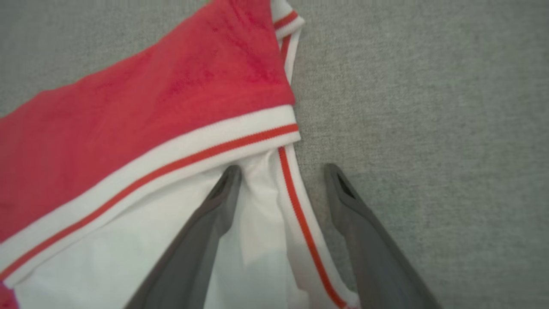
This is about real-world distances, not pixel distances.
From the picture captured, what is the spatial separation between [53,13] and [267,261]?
246 mm

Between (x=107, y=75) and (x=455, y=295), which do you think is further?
(x=107, y=75)

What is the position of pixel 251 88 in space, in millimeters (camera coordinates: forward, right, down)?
(97, -10, -30)

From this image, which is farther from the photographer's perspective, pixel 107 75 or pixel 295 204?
pixel 107 75

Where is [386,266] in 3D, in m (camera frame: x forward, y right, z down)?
(0.059, 0.032, 0.032)

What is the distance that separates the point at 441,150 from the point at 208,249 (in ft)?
0.332

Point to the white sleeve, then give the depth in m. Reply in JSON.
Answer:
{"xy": [166, 223], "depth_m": 0.105}

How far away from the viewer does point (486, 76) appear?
8.9cm

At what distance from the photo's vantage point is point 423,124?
0.091 meters

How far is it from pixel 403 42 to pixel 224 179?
4.15 inches

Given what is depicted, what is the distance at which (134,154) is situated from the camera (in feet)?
0.340

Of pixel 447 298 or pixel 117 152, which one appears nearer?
pixel 447 298

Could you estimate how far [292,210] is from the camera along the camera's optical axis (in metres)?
0.096

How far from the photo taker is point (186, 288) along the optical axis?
58mm

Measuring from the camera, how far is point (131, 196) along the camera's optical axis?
0.340 ft

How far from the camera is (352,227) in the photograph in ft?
0.239

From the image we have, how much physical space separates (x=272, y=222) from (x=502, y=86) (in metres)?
0.118

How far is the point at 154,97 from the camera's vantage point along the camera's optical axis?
0.105 m
